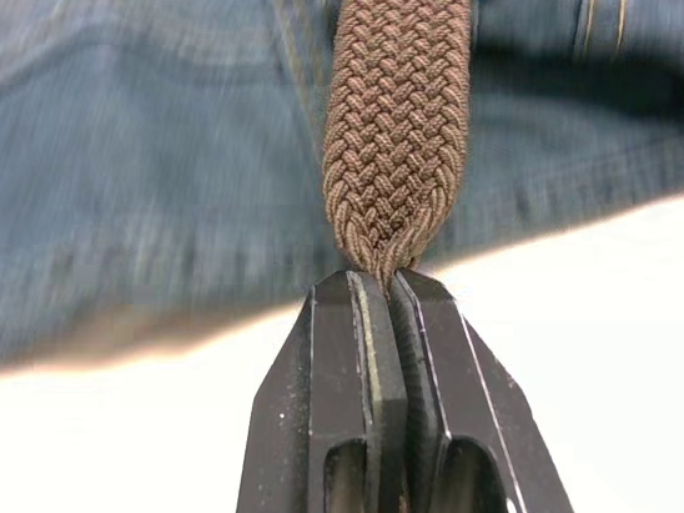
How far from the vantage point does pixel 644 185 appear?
176 mm

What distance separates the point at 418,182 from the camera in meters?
0.094

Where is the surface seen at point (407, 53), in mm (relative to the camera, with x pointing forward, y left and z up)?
(103, -14, 43)

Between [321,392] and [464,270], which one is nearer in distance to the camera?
[321,392]

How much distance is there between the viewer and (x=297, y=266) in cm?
12.7

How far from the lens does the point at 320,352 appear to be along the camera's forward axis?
63mm

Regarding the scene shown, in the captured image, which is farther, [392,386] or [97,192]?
[97,192]

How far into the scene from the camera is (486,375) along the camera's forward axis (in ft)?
0.203

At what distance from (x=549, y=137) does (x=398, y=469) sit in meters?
0.133

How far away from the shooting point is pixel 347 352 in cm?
6.2

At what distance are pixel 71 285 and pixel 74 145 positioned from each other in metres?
0.043

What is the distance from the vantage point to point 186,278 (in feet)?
0.419

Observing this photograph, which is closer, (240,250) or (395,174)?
(395,174)

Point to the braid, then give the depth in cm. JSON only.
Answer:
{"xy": [397, 127], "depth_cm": 9.8}

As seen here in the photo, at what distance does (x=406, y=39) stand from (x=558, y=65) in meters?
0.066

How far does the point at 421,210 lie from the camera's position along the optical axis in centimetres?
9.3

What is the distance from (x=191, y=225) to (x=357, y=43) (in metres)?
0.061

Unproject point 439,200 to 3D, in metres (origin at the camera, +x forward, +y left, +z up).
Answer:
(0.093, -0.018, 0.011)
